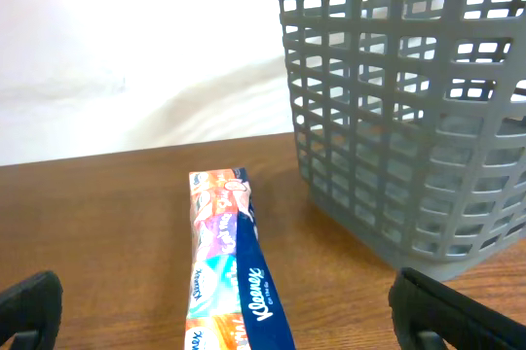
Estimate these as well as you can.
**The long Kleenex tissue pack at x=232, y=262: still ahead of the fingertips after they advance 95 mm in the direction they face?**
Yes

